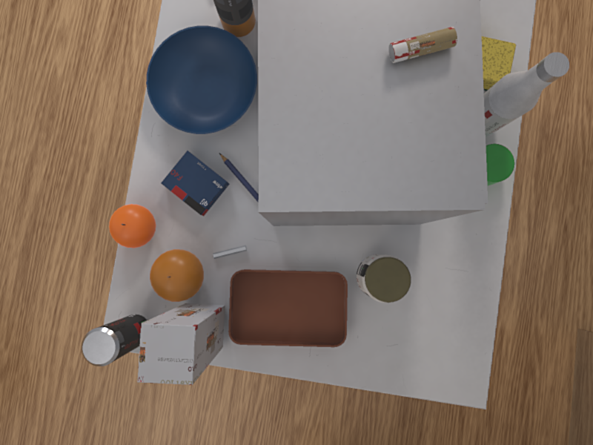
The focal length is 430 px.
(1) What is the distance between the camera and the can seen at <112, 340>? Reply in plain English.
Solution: The distance between the camera and the can seen at <112, 340> comes out to 59.4cm.
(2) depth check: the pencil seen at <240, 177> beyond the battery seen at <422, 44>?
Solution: yep
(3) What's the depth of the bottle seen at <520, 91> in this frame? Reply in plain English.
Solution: The depth of the bottle seen at <520, 91> is 57.2cm.
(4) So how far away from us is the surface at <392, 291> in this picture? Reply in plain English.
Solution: The surface at <392, 291> appears at a camera distance of 63.4cm.
